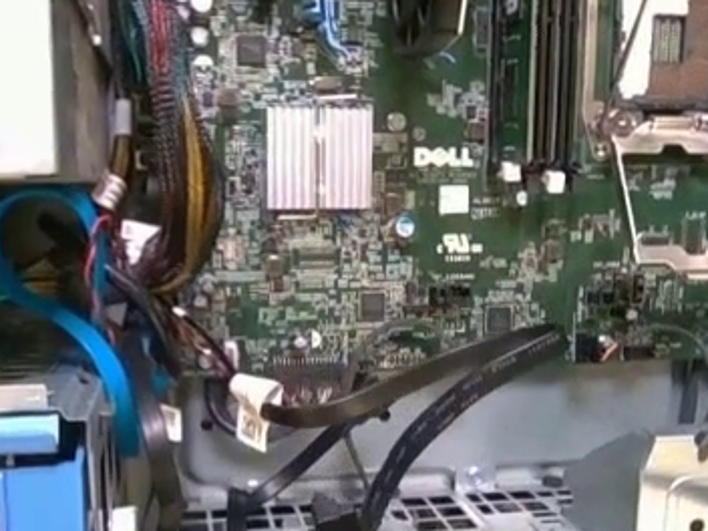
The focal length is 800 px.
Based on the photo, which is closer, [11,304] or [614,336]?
[11,304]

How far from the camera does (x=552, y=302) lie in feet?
1.198

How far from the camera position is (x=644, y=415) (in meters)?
0.397

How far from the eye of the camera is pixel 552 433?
386 millimetres

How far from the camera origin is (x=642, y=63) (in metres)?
0.359

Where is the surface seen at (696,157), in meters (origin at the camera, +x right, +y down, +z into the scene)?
(0.152, -0.047, 0.373)

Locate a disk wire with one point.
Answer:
(439,407)

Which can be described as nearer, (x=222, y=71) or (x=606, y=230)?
(x=222, y=71)

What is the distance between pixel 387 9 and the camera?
0.333 meters

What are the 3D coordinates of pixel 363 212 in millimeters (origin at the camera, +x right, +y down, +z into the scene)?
(3, -22, 339)

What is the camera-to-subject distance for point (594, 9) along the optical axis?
0.352m

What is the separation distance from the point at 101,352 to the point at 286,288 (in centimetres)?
11.4

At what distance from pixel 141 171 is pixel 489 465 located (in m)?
0.210

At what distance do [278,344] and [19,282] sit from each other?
0.400 ft

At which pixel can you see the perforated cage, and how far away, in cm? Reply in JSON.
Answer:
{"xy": [497, 527], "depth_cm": 33.4}

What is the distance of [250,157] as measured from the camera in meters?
0.325

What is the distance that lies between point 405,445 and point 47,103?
11.5 cm

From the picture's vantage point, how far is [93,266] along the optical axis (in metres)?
0.229

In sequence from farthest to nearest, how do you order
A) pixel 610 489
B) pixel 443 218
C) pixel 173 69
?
pixel 443 218
pixel 610 489
pixel 173 69

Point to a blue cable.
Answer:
(77, 328)
